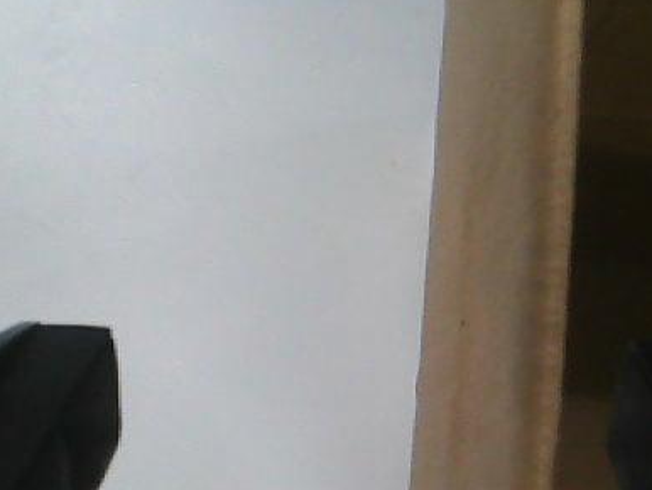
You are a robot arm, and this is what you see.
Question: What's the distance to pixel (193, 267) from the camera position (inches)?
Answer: 15.4 in.

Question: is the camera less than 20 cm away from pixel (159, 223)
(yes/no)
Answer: No.

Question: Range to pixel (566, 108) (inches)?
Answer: 5.4 in.

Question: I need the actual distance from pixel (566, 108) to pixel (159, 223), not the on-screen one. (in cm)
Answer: 28.4 cm.

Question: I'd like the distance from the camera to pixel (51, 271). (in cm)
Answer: 38.7 cm.

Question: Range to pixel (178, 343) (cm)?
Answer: 38.1 cm.

